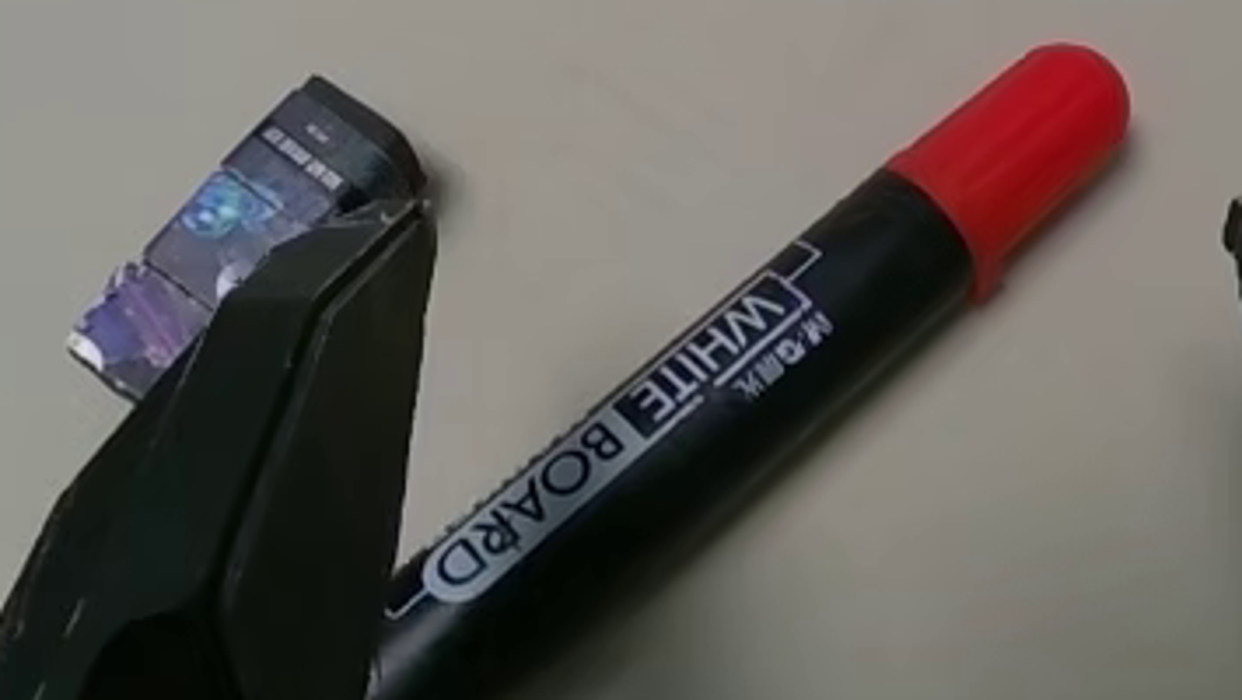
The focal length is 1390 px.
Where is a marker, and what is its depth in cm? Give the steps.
Location: (711, 418)
Edges: (661, 351), (765, 474)
Size in pixels = sqrt((765 - 661)^2 + (474 - 351)^2) = 161 px
Physical size: about 1.8 cm
Depth = focal length * physical size / size in pixels = 1390 * 1.8 / 161 = 15.5 cm
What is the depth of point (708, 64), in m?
0.179
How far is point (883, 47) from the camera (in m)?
0.179
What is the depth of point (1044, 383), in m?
0.162
